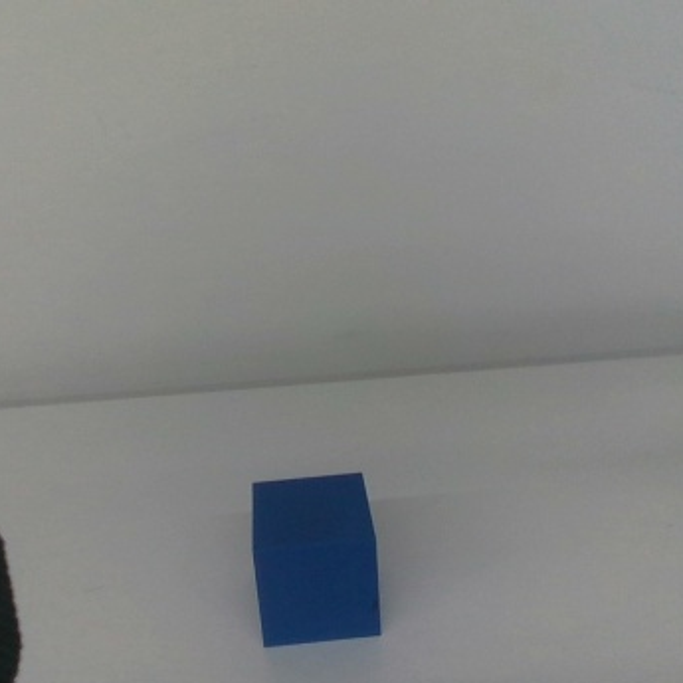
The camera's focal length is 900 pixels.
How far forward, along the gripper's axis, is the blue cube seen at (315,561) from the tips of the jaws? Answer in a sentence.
The approach-axis offset between the TCP and the blue cube seen at (315,561) is 202 mm.
